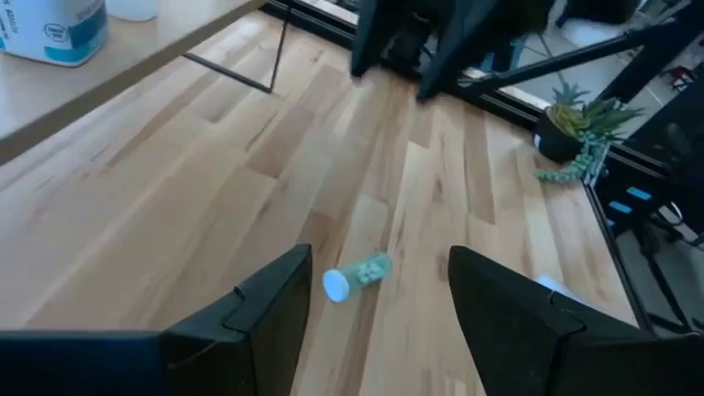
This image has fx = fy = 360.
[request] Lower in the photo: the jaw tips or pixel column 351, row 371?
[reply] pixel column 351, row 371
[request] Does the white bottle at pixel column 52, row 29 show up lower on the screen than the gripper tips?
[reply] no
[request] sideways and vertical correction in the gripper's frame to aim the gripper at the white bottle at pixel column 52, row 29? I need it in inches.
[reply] left 5.8, up 2.9
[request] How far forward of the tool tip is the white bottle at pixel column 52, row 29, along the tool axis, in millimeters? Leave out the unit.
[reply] 80
